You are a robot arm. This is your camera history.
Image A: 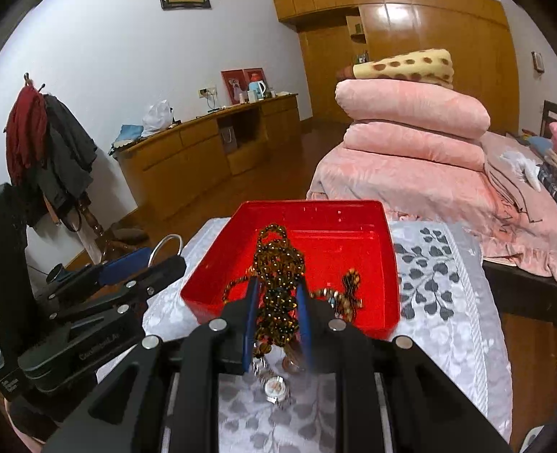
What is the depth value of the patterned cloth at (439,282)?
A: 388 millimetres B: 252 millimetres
B
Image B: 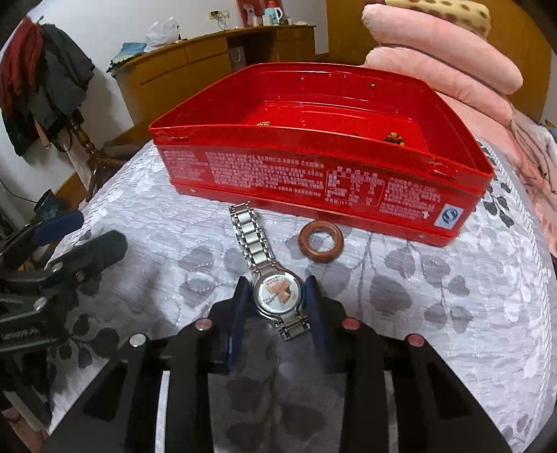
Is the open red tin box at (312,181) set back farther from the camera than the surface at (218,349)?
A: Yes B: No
A
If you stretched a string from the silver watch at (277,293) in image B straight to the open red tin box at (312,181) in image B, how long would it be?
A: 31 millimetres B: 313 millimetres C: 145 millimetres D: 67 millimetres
D
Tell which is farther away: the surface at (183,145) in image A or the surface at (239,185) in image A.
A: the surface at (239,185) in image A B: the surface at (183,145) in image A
A
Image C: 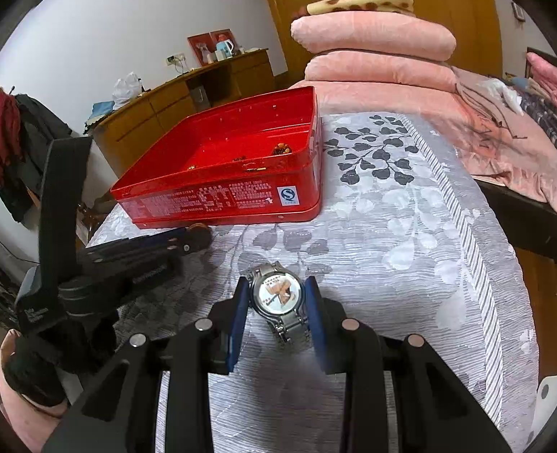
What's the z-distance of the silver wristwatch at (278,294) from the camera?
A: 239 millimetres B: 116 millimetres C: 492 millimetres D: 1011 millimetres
B
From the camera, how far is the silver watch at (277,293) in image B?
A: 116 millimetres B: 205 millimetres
A
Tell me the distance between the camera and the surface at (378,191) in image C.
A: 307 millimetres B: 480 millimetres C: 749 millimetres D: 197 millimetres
D
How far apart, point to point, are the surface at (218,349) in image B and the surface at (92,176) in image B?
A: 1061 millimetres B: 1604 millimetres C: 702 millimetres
B
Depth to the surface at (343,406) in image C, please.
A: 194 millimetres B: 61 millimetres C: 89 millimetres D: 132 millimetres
C
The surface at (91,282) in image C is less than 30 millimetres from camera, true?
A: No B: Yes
A
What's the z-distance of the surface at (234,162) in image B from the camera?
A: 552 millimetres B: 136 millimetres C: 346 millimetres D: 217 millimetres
B
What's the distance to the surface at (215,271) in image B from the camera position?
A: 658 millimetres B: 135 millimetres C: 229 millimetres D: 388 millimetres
B
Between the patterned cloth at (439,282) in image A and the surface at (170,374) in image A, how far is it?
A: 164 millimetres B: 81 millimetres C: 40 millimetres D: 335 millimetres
D
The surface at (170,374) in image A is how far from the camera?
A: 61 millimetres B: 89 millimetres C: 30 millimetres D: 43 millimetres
A
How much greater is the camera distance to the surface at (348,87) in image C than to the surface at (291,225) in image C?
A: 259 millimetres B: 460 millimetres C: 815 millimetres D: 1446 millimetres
B
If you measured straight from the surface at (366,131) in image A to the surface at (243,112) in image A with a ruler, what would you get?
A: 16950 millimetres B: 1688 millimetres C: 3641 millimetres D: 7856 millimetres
B
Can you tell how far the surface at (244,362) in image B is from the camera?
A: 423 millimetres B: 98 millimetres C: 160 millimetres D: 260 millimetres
B
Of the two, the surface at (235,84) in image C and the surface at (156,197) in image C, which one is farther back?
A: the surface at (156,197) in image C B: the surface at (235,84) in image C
B
